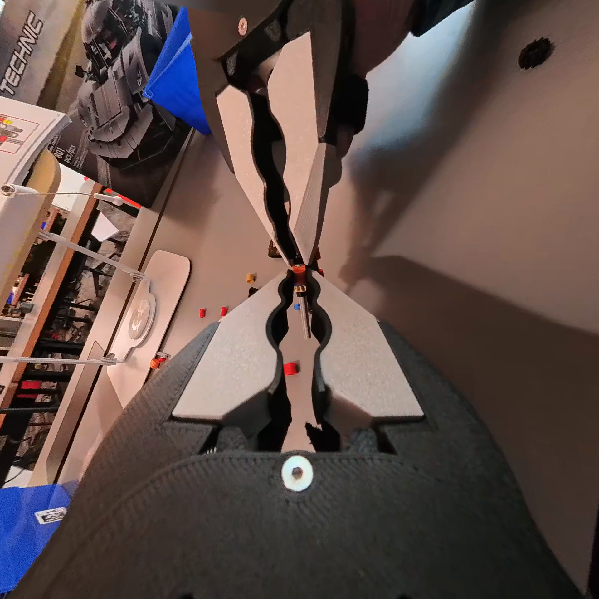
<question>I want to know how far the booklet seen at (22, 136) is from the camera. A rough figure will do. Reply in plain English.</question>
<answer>The distance from the camera to the booklet seen at (22, 136) is 278 millimeters.</answer>
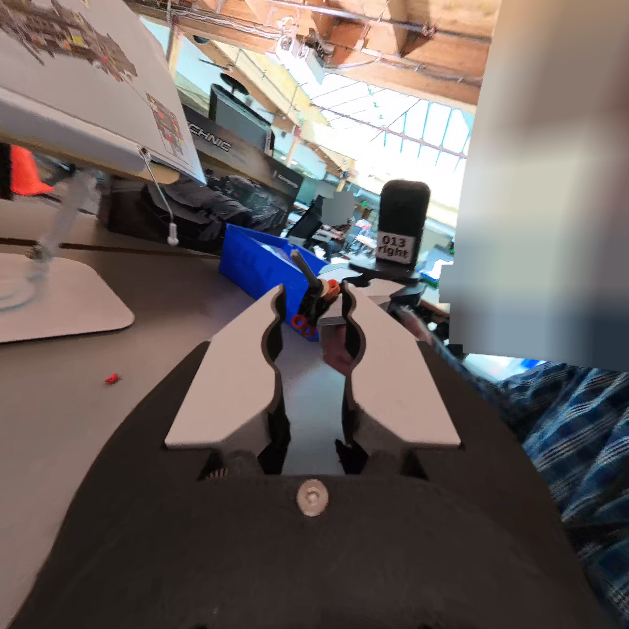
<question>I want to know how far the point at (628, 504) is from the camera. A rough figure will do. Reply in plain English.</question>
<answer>The distance from the camera to the point at (628, 504) is 164 millimeters.</answer>
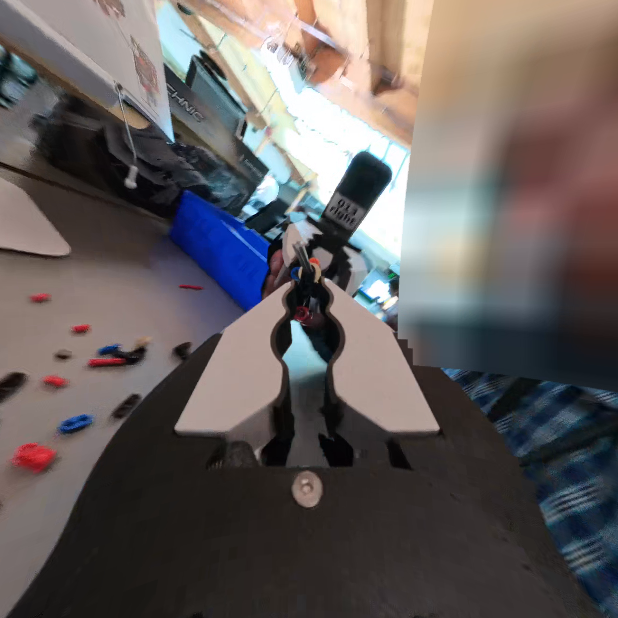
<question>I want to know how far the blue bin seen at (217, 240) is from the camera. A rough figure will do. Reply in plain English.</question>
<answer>The distance from the camera to the blue bin seen at (217, 240) is 499 millimeters.</answer>
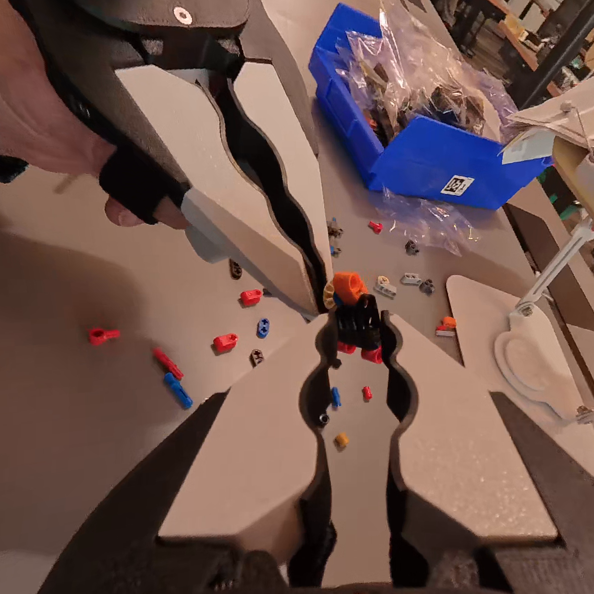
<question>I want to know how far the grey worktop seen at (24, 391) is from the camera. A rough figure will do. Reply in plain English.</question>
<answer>The distance from the camera to the grey worktop seen at (24, 391) is 223 millimeters.</answer>
